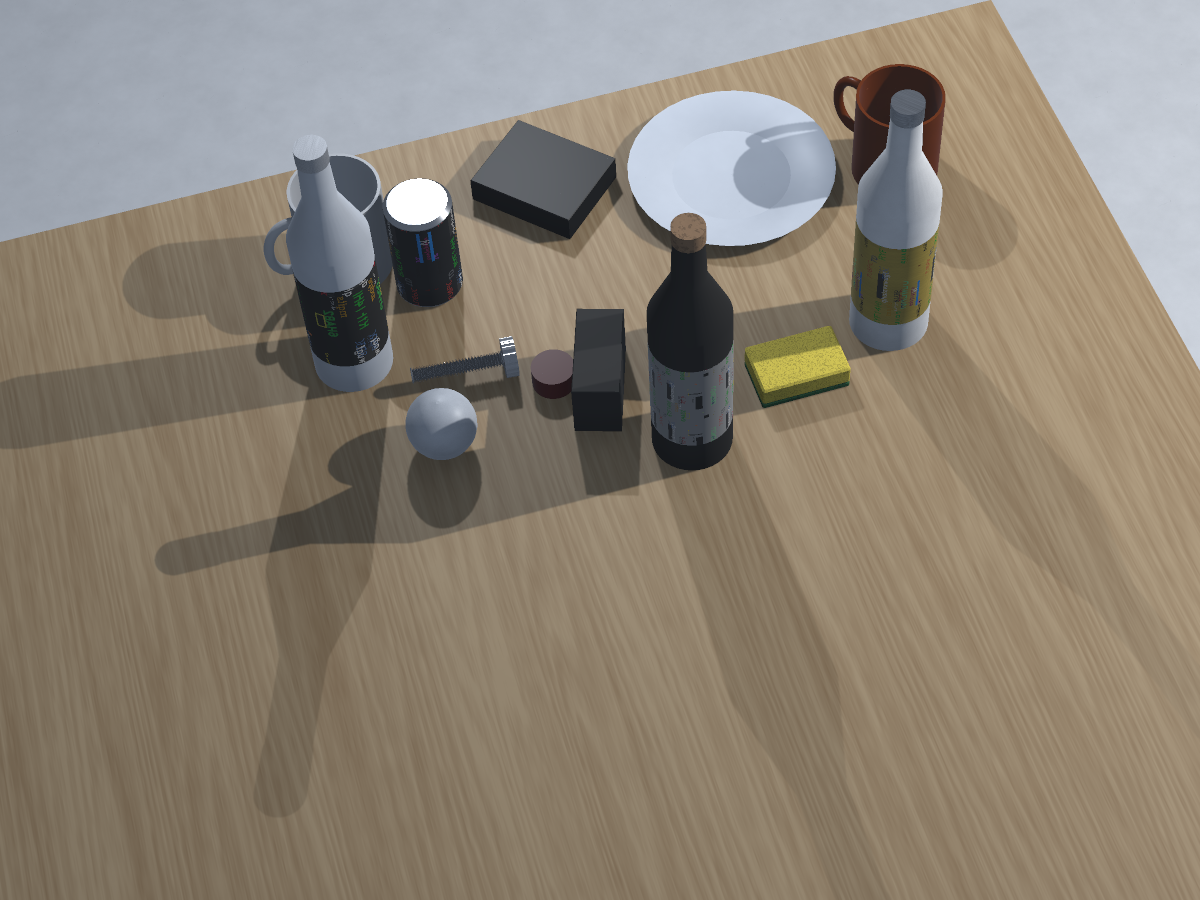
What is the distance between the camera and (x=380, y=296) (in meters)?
2.200

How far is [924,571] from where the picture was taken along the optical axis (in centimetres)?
211.9

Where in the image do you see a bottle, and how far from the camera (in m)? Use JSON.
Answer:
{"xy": [336, 277], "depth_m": 2.126}

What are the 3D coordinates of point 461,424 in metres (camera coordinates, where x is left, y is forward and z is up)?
(0.127, 2.169, 0.023)

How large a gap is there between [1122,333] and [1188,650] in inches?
13.84

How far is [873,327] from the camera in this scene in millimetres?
2243

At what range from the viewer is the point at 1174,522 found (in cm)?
213.8

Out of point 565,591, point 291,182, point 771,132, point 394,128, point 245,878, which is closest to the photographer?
point 245,878

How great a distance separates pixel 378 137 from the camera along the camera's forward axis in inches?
131.92

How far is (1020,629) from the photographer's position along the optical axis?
2080 mm

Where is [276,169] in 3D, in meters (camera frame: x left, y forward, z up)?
(0.454, 3.324, 0.394)

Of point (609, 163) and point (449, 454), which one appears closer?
point (449, 454)

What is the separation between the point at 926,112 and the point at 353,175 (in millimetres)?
575

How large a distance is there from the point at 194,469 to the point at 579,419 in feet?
1.195

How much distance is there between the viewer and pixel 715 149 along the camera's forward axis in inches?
95.24

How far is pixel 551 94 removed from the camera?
338.5 centimetres

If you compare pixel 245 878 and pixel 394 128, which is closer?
pixel 245 878

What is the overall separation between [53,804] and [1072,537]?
3.041 ft
